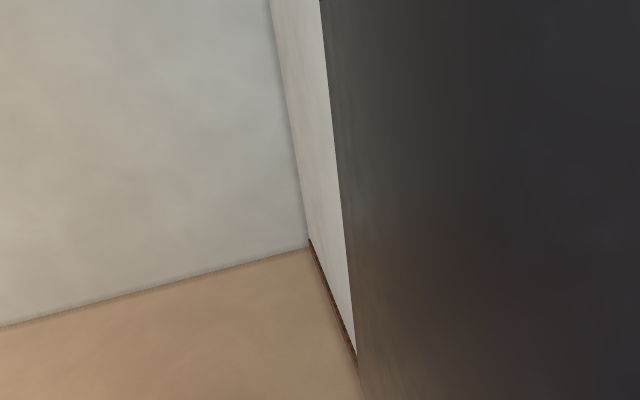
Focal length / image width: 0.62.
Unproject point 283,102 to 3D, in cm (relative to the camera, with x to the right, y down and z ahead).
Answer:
(-17.0, -45.3, 186.0)

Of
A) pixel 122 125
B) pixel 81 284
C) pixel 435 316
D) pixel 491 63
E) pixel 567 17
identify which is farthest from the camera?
pixel 81 284

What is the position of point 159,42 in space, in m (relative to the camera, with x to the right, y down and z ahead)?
(-0.642, -0.630, 1.602)

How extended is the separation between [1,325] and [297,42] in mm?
2133

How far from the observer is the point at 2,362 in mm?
1903

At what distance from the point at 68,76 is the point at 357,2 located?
67.58 inches

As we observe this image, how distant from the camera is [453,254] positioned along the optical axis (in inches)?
7.95

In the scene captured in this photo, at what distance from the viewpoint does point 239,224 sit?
2145mm

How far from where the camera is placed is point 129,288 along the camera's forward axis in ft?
7.14

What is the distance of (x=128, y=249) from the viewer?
2.05 meters

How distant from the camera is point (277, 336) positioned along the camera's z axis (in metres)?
1.84

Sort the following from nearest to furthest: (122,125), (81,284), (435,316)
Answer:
1. (435,316)
2. (122,125)
3. (81,284)

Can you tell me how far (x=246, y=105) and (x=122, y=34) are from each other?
551 mm

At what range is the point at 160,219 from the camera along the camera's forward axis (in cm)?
200.9

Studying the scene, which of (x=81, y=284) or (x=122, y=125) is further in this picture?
(x=81, y=284)

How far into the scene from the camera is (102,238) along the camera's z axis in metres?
1.98

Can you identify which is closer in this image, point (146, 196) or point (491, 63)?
point (491, 63)

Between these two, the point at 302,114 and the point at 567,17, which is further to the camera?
the point at 302,114

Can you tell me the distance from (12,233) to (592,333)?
229.5 centimetres

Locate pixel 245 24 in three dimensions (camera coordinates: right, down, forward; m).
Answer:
(-0.307, -0.723, 1.648)

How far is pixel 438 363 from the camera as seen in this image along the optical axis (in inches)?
10.31

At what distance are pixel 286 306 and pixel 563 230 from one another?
1.95 m

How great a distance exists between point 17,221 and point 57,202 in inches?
7.91
